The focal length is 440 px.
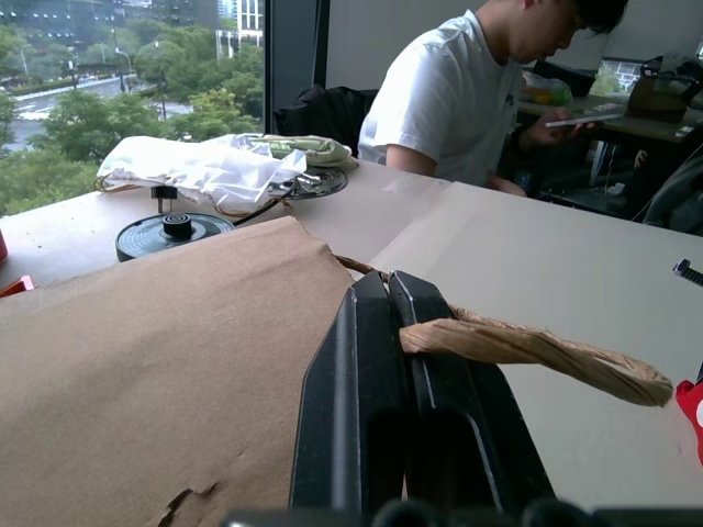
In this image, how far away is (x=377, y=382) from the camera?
0.06 m

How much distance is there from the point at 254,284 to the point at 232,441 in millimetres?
63

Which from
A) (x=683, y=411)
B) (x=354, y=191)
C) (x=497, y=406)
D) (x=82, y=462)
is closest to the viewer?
(x=497, y=406)

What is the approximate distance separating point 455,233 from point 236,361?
1.426ft

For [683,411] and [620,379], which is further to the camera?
[683,411]

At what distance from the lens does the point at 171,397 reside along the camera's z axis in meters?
0.12

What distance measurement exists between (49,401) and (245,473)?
65 mm

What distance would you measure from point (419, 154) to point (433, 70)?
17.2 centimetres

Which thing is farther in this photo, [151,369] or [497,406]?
[151,369]

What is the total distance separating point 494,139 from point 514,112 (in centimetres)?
9.1

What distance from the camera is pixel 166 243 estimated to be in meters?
0.36

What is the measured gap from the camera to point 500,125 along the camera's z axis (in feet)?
3.19

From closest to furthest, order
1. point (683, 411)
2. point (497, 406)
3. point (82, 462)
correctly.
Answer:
1. point (497, 406)
2. point (82, 462)
3. point (683, 411)

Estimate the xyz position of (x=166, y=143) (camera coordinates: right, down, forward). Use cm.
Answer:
(-25.7, -17.3, 59.5)

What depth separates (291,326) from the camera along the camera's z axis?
0.463 feet

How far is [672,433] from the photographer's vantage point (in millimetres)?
285

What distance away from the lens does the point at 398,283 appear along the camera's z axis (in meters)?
0.08

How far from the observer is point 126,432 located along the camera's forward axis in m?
0.11

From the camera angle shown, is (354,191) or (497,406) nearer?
(497,406)

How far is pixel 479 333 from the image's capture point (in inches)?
2.45

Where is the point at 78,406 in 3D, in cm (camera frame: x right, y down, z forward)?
(-7.6, 3.8, 12.0)

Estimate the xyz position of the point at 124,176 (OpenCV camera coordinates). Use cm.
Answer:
(-27.6, -11.2, 52.2)

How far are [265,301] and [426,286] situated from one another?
0.08 meters
